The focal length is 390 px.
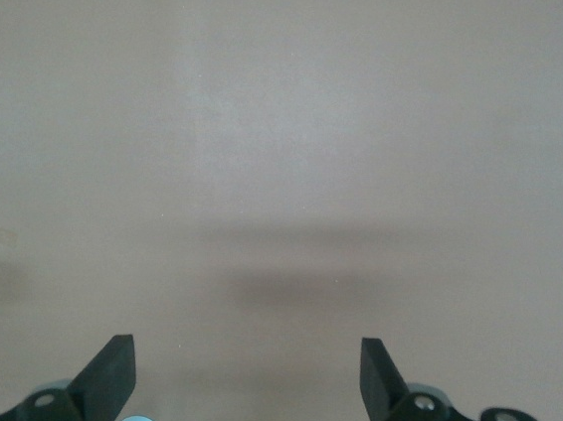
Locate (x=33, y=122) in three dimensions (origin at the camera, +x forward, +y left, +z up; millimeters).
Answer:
(544, 358, 127)

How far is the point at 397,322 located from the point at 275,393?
0.215 meters

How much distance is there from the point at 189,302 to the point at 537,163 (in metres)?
0.542

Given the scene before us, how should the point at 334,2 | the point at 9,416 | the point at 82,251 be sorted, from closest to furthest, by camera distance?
the point at 9,416, the point at 334,2, the point at 82,251

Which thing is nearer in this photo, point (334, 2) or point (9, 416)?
point (9, 416)

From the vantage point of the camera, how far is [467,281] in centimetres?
56.6

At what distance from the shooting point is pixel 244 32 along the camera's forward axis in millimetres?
529

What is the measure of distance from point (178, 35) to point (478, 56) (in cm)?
41.8

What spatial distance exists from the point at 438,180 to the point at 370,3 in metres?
0.263

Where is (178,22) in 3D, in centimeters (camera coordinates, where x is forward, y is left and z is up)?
(52.7, 14.3, 26.2)

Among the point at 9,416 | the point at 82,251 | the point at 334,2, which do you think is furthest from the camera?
the point at 82,251

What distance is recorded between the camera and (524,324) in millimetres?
573

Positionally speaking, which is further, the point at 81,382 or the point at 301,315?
the point at 301,315

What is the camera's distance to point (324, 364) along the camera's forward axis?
22.95 inches

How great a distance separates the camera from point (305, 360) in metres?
0.582

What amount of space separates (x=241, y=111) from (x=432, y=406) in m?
0.488

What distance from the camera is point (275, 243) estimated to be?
1.845 feet

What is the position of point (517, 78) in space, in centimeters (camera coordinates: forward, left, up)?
(53.3, -32.9, 18.4)

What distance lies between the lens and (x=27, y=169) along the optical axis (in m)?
0.552

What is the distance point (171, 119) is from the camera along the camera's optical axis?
1.781ft

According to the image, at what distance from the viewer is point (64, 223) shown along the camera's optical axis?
1.840 feet

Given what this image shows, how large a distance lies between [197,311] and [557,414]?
0.568 meters

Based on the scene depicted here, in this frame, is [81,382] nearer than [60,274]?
Yes
